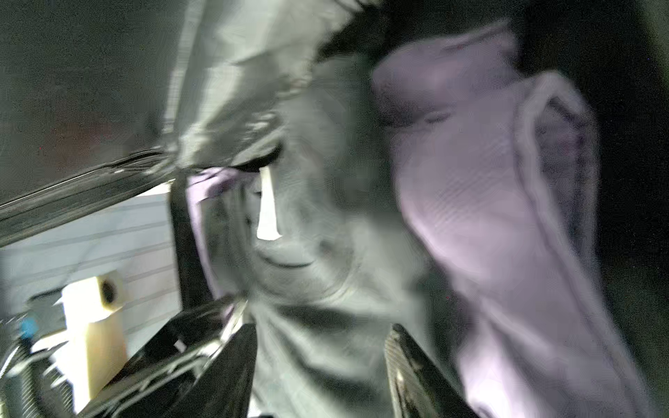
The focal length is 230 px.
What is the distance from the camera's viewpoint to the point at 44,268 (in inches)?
19.97

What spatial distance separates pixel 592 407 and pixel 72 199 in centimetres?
36.7

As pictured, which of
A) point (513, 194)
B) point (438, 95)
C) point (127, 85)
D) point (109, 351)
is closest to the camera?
point (513, 194)

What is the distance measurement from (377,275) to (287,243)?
0.06m

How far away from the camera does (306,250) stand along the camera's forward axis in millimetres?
139

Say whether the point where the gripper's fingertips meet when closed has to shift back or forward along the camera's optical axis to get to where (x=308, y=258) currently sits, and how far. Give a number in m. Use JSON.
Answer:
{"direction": "forward", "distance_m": 0.049}

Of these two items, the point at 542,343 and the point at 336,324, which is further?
the point at 336,324

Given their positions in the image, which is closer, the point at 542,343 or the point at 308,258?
the point at 542,343

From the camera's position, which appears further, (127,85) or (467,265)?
(127,85)

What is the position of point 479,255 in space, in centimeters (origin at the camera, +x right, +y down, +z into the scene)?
(4.9, 1.5, 7.4)

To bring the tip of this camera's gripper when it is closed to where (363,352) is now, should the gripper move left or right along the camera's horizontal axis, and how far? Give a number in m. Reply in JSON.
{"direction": "right", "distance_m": 0.021}

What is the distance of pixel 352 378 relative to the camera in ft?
0.40

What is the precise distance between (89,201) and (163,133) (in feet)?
0.35

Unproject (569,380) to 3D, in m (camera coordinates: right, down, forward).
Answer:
(0.071, 0.047, 0.067)

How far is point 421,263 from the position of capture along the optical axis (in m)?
0.09

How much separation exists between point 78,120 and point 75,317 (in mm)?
133

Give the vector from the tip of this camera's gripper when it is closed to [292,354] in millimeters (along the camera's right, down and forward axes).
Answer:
(-19, 43, 62)

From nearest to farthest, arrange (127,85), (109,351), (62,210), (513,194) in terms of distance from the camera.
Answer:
(513,194), (127,85), (109,351), (62,210)

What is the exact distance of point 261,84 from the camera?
15.7 cm

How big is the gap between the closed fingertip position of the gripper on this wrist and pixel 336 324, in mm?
37

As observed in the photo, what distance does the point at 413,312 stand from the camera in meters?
0.10

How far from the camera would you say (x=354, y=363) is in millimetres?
120

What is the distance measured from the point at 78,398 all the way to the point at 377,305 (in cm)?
21.7

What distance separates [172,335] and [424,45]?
30.2 centimetres

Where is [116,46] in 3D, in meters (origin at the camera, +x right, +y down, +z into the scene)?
(-0.112, -0.080, 0.127)

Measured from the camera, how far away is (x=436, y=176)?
7.6 cm

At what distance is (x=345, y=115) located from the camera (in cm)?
10.1
